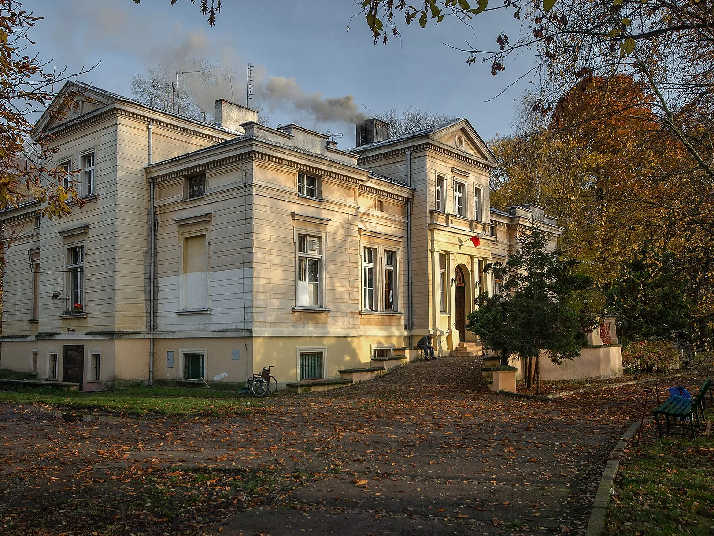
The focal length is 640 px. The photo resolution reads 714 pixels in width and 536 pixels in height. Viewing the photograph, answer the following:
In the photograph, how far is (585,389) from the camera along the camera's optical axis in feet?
62.1

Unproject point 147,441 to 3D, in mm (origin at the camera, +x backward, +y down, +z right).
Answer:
(-11263, 3098, -3742)

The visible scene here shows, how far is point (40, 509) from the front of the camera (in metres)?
6.94

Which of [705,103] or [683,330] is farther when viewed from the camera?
[683,330]

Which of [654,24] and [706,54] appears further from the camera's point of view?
[706,54]

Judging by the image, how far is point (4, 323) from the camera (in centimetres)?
2944

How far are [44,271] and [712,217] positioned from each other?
23.3 metres

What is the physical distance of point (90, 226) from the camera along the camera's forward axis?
74.9 feet

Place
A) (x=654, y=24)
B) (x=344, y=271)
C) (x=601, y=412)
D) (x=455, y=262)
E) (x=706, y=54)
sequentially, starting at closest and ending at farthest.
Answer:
(x=654, y=24), (x=706, y=54), (x=601, y=412), (x=344, y=271), (x=455, y=262)

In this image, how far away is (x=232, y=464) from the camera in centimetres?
912

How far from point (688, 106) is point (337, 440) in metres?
8.63

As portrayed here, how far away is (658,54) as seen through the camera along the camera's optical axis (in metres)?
10.1

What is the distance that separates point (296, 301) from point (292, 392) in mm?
3249

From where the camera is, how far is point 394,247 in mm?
26265

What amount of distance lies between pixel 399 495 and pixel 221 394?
1207 cm

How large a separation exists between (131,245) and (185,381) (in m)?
5.18

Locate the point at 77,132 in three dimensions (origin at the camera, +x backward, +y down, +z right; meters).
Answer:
(-23.39, -5.03, -10.41)

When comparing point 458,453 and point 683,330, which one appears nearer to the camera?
point 458,453

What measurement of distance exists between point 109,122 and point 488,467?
18.6m

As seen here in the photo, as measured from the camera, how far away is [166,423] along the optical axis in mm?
13471

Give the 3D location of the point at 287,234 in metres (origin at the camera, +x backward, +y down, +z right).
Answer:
(-20.98, -1.10, -2.29)

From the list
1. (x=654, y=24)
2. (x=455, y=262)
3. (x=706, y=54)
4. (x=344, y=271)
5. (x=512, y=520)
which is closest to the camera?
(x=512, y=520)

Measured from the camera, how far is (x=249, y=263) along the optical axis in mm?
19653
